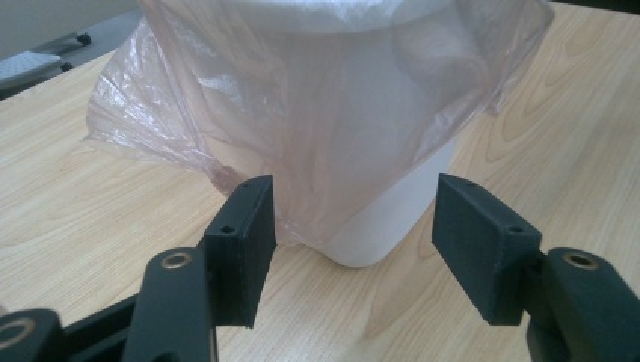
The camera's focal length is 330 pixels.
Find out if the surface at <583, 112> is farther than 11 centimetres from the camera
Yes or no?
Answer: Yes
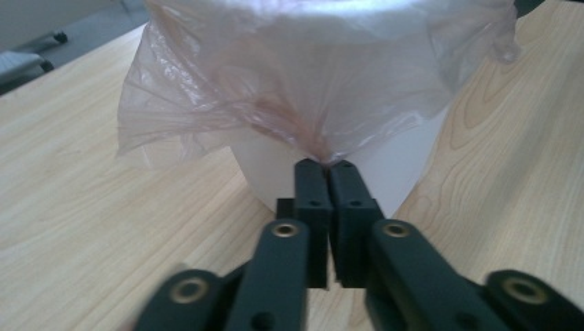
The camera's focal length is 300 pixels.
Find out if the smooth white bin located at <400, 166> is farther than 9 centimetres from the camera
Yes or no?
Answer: Yes
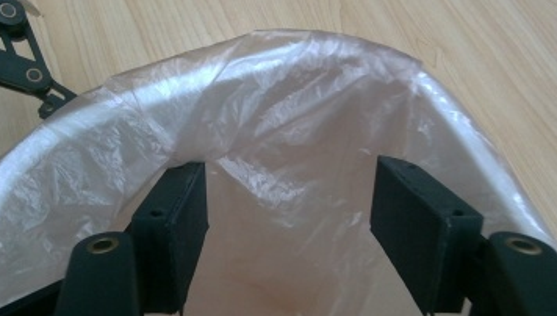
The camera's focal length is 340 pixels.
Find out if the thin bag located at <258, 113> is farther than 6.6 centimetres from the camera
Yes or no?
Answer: Yes
